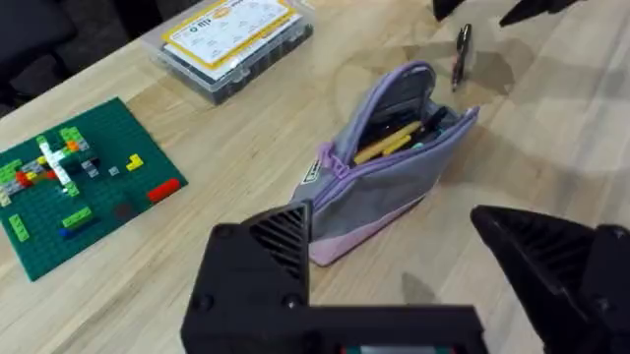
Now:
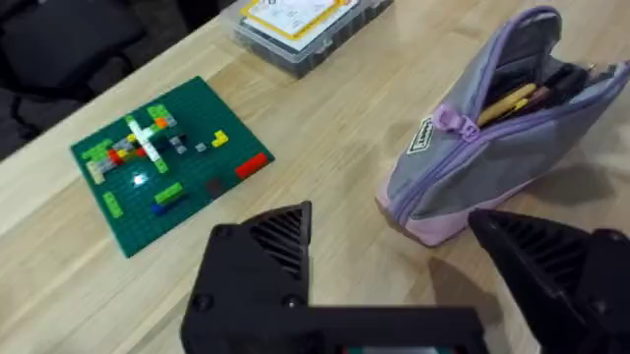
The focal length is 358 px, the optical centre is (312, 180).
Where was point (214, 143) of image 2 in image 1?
[128, 166]
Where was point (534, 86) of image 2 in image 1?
[419, 123]
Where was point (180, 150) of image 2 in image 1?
[92, 174]
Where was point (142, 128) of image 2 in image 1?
[53, 150]
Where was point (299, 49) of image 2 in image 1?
[216, 79]
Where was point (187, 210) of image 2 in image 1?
[97, 234]
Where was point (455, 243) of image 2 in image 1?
[343, 262]
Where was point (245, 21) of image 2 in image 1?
[166, 47]
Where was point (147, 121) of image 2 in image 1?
[58, 143]
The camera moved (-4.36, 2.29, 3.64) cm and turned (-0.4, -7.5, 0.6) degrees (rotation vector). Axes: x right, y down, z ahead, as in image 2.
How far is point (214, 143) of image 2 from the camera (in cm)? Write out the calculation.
In image 1: (128, 166)
Lens distortion: small
With the camera's turn undone = (128, 166) rotated by (0.4, 7.5, -0.6) degrees = (184, 166)
Disparity in x = 184 - 214 = -30 px
Pixels from centre = 184 - 312 = -128 px
Depth = (focal length * move right - pixels from centre * move ahead) / disparity = (358 * (-4.36) - (-128) * 3.64) / (-30) = (-1560.88 - (-465.92)) / (-30) = -1094.96 / (-30) = 36.5 cm
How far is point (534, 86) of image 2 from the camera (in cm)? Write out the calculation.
In image 1: (419, 123)
Lens distortion: small
With the camera's turn undone = (419, 123) rotated by (0.4, 7.5, -0.6) degrees = (472, 116)
Disparity in x = 472 - 534 = -62 px
Pixels from centre = 472 - 312 = 160 px
Depth = (focal length * move right - pixels from centre * move ahead) / disparity = (358 * (-4.36) - 160 * 3.64) / (-62) = (-1560.88 - 582.4) / (-62) = -2143.28 / (-62) = 34.6 cm
